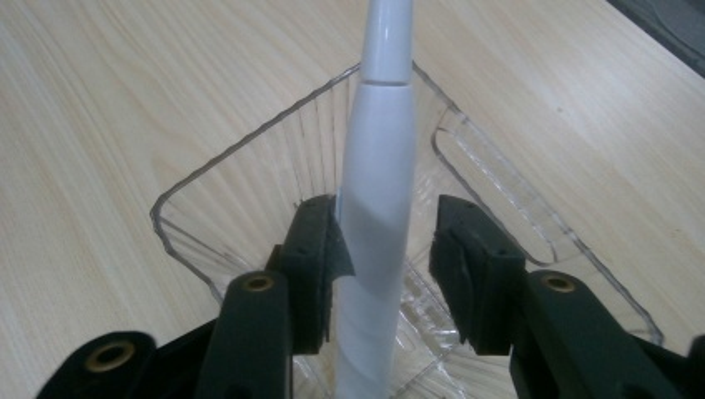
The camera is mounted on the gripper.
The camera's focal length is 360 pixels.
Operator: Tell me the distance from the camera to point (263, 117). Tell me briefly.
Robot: Estimated at 9.3 in.
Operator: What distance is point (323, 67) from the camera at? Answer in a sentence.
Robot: Its depth is about 9.9 in.
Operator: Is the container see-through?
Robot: Yes, the container is clear and see-through.
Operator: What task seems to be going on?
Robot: Picking up or placing a white stick-like object
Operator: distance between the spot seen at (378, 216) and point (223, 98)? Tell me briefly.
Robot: Approximately 7.4 in.
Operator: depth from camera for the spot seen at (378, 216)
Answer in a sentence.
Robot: It's roughly 3.5 in from the lens.
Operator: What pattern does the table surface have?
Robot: The table has a light wood-grain pattern.
